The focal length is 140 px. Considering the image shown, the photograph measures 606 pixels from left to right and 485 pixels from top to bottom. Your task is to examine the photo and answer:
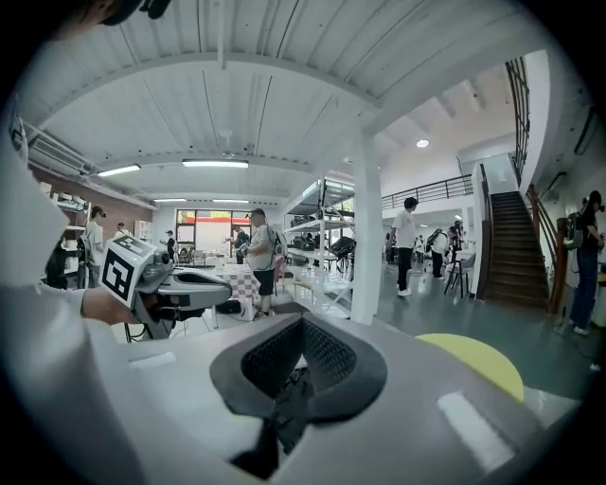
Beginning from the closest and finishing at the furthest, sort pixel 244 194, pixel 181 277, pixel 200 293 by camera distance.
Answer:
pixel 200 293, pixel 181 277, pixel 244 194

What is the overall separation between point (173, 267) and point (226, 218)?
466.2 centimetres

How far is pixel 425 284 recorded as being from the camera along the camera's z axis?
92.46 inches

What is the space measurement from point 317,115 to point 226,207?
3.93 meters

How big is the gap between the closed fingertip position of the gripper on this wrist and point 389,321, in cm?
177.0

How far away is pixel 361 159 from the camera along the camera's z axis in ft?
4.55

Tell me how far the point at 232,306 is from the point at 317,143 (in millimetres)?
2826

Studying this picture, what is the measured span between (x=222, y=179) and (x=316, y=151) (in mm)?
2378

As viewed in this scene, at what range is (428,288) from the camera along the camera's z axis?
2.14 meters

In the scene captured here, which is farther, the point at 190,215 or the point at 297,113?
the point at 190,215

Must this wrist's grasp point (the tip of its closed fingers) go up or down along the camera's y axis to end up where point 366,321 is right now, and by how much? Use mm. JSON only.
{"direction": "down", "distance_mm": 875}

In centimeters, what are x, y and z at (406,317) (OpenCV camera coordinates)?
(120.2, 89.9, 134.3)

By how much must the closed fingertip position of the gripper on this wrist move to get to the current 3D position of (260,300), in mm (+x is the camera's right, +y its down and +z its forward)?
(-588, 755, 1704)

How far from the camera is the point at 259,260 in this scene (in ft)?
5.79

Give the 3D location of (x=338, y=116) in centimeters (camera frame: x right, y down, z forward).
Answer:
(42.0, -154.2, 140.2)

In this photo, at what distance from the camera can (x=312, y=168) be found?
261.4 centimetres

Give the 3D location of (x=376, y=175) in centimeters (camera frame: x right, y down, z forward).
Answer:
(80.4, -73.7, 141.0)

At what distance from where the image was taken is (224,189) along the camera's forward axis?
137.04 inches

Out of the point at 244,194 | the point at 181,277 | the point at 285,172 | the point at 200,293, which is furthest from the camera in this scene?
the point at 244,194

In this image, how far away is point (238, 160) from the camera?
188.7 cm

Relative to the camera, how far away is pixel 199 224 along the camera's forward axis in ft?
12.98

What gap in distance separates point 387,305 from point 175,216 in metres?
6.12

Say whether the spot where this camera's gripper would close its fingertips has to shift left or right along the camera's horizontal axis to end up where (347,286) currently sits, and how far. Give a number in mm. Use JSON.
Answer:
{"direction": "right", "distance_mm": 536}

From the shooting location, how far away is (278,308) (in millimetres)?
1479

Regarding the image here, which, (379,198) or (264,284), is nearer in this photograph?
(379,198)

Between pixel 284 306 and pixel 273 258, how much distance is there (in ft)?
2.10
